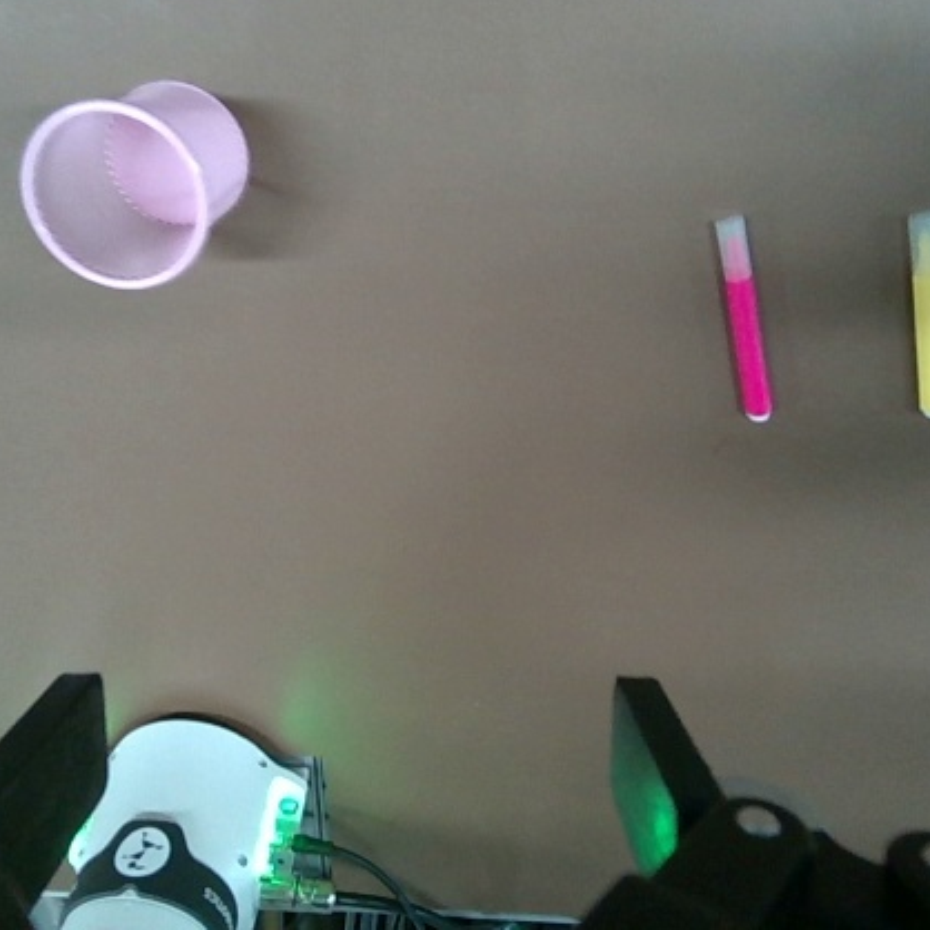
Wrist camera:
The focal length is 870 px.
[request] Which vertical edge of the picture, right or left, is furthest from the pink cup?
[reply] Right.
[request] To slide the pink cup to the horizontal centre of the photo, which way should it move, right or left?
[reply] Right.
